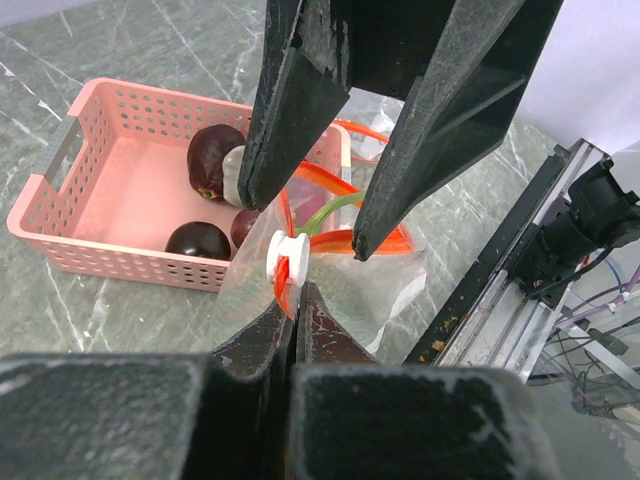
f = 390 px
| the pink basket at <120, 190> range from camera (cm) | 45.0 |
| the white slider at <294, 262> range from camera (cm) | 10.9 |
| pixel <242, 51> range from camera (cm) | 63.6 |
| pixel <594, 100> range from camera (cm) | 67.0 |
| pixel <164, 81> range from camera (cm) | 56.1 |
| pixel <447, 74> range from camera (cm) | 9.4 |
